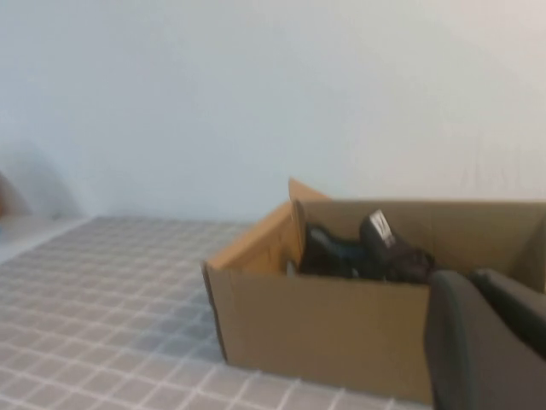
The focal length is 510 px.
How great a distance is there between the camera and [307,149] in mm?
872

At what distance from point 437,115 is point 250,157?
340mm

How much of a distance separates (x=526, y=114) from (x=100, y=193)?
0.889 metres

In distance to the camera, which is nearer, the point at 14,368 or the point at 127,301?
the point at 14,368

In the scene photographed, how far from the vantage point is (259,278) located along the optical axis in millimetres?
501

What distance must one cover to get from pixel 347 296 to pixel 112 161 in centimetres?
79.0

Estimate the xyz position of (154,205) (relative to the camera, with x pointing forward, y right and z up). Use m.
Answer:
(1.119, -0.242, 0.012)

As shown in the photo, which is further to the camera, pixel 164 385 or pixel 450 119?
pixel 450 119

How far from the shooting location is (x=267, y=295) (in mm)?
506

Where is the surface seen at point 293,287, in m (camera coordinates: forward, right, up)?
(0.492, 0.027, -0.073)

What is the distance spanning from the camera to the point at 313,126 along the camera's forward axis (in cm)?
84.6

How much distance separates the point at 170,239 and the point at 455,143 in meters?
0.549

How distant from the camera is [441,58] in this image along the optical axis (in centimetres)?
70.1

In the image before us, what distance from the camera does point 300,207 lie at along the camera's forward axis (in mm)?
695

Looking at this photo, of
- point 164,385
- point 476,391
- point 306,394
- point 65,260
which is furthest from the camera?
point 65,260

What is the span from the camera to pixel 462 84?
703 millimetres

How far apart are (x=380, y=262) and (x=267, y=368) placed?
0.171 metres

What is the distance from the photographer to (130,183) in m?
1.122

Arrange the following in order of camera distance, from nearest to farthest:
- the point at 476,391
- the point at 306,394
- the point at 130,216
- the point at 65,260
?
the point at 476,391, the point at 306,394, the point at 65,260, the point at 130,216

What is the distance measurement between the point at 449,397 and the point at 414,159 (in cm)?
75.8

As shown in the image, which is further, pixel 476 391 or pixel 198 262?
pixel 198 262

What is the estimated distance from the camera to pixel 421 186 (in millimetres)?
802

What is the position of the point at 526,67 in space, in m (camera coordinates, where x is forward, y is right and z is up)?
(0.656, 0.330, 0.181)
